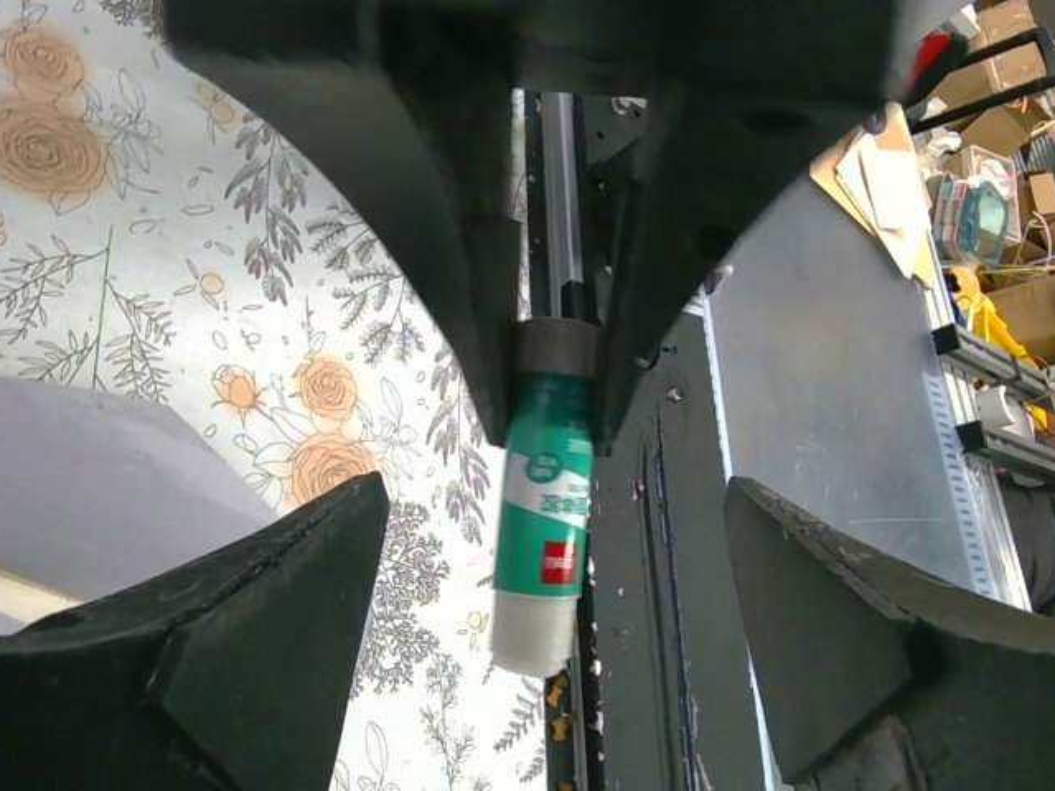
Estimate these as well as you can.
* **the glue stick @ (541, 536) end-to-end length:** 77 mm
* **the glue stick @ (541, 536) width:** 19 mm
